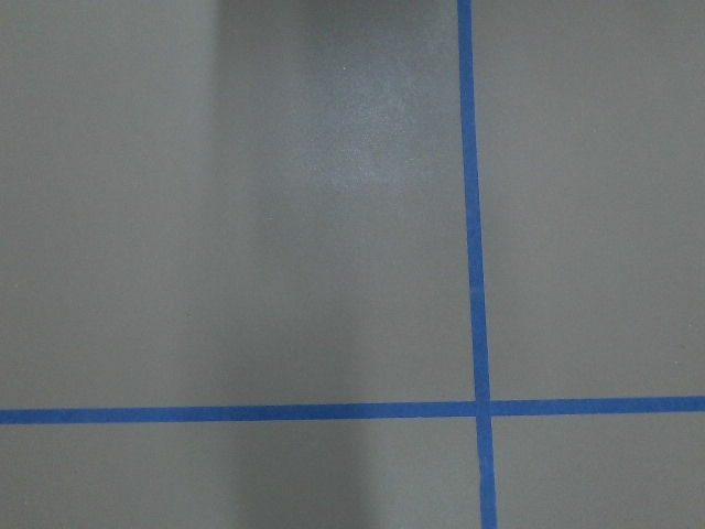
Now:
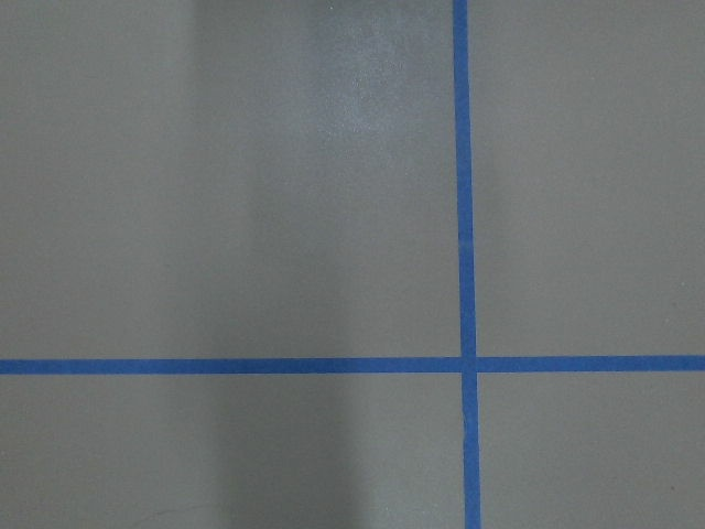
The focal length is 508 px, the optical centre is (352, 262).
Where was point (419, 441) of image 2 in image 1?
[436, 486]
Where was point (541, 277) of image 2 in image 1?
[551, 321]
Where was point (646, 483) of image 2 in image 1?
[662, 526]
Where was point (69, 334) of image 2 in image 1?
[92, 382]
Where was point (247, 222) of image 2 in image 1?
[265, 271]
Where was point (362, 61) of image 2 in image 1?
[374, 117]
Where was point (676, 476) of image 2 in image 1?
[692, 519]
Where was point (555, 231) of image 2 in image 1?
[563, 277]
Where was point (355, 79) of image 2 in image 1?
[367, 134]
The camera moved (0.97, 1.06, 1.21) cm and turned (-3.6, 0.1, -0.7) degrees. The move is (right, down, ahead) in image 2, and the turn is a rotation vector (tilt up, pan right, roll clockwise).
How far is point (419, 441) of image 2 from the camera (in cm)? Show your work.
Match in image 1: (436, 486)
Lens distortion: small
With the camera's turn undone = (436, 486) rotated by (3.6, -0.1, 0.7) degrees = (431, 450)
Parallax in x = 431 - 419 = 12 px
Pixels from centre = 431 - 352 = 79 px
Depth = (focal length * move right - pixels from centre * move ahead) / parallax = (508 * 0.97 - 79 * 1.21) / 12 = (492.76 - 95.59) / 12 = 397.17 / 12 = 33.1 cm
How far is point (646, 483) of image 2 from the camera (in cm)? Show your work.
Match in image 1: (662, 526)
Lens distortion: small
With the camera's turn undone = (662, 526) rotated by (3.6, -0.1, 0.7) degrees = (649, 490)
Parallax in y = 490 - 483 = 7 px, too small to triangulate
Estimated depth ~ 32.4 cm
